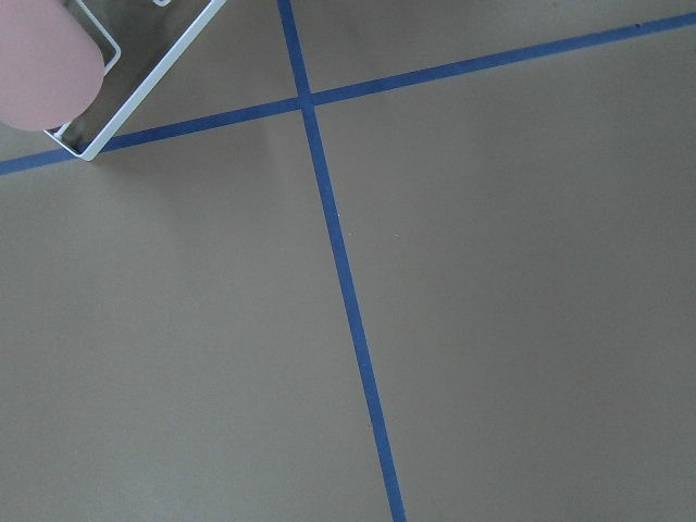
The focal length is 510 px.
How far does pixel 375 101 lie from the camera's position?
15.34 inches

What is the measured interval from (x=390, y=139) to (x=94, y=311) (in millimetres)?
261

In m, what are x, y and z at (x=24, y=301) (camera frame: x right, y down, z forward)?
(-0.245, 0.029, 0.382)

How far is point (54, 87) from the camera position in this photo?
0.30 meters

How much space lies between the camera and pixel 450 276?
390 millimetres

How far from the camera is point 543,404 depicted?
390mm

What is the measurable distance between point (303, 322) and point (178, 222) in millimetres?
122

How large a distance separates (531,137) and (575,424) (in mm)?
225

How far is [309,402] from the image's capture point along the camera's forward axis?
38.6 centimetres

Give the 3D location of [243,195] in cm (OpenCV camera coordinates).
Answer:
(-8.1, -5.3, 38.6)

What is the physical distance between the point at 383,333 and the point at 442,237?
8.6cm

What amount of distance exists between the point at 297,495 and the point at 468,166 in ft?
0.93

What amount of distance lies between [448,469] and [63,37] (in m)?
0.39

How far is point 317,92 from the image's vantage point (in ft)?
1.27

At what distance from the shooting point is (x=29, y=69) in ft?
0.93

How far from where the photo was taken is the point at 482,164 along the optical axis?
39.1cm

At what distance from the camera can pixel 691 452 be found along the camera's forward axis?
392 mm

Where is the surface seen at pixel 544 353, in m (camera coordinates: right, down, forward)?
(0.151, 0.070, 0.391)
